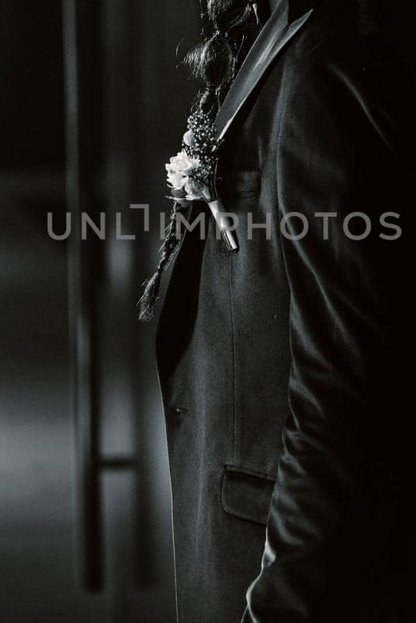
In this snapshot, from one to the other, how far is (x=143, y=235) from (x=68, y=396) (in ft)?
9.91

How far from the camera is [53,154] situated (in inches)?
605

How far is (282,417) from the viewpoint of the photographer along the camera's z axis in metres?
1.23

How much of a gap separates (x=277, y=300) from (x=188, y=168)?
0.42 feet

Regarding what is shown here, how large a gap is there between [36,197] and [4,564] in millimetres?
8682

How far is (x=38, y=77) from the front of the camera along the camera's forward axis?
49.7 ft

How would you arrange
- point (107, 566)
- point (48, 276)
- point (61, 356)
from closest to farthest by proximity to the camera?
point (107, 566) → point (61, 356) → point (48, 276)

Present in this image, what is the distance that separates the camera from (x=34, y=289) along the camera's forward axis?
8843mm

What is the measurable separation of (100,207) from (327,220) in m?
3.26

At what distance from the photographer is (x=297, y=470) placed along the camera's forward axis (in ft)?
3.74

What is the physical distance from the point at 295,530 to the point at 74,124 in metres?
2.38

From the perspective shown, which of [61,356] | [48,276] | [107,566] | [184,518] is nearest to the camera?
[184,518]

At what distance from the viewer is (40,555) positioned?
4.50 m

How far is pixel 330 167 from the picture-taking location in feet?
3.70

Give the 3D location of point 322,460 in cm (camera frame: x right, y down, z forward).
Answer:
(8, 10, 113)

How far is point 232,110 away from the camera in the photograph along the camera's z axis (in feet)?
4.14

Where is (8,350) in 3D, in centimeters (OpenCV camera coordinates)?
(-91, 18, 730)

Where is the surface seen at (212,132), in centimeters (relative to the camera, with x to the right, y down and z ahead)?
(0, -14, 127)

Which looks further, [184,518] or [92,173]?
[92,173]

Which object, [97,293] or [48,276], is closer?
[97,293]

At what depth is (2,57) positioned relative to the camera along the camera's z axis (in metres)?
15.2

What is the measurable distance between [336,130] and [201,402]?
0.94ft
